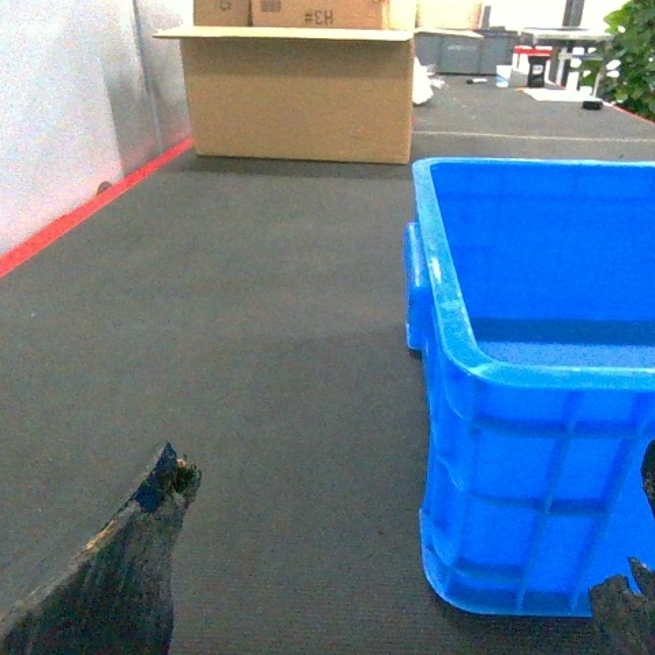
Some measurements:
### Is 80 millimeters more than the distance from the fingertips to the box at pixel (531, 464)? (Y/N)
N

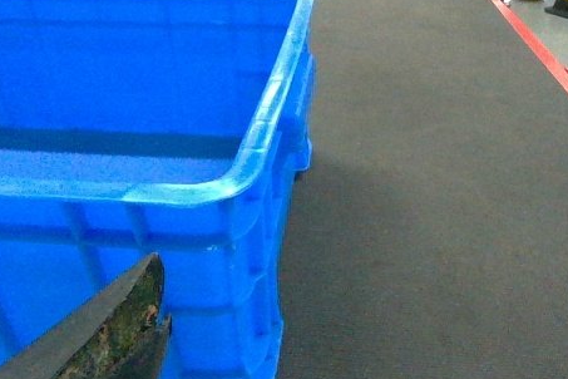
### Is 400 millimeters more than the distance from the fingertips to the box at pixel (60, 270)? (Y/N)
Y

